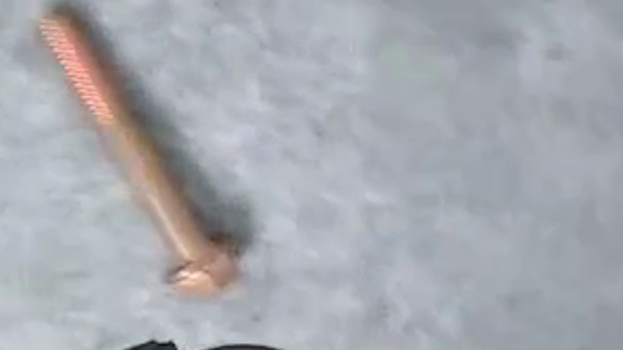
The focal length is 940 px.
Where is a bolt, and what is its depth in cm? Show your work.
Position in the image: (207, 263)
Endpoints: (41, 22), (217, 290)
Apparent span = √((217 - 41)² + (290 - 22)²) = 321 px
True span ≈ 7.4 cm
Distance = focal length × true span / apparent span = 940 × 7.4 / 321 = 21.7 cm
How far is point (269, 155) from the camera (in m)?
0.224
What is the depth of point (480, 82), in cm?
21.6
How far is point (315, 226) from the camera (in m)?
0.230
